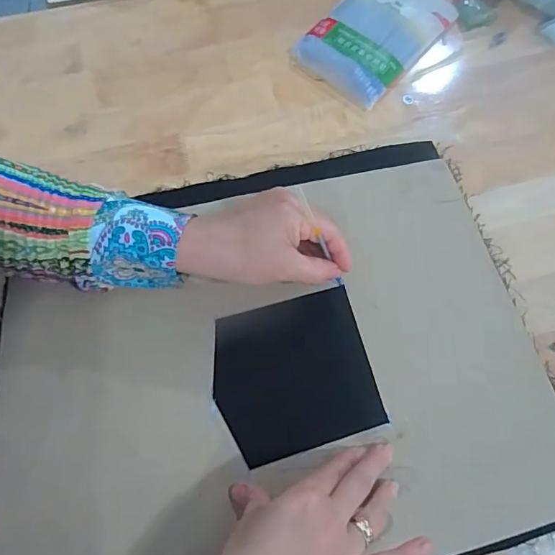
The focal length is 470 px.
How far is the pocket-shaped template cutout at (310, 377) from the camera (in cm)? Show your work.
Edge pixels: (213, 400), (365, 350)
Real size ~ 12.8 cm
Size in pixels = sqrt((365 - 213)**2 + (400 - 350)**2) = 160 px
Depth = focal length * real size / size in pixels = 470 * 12.8 / 160 = 37.6 cm
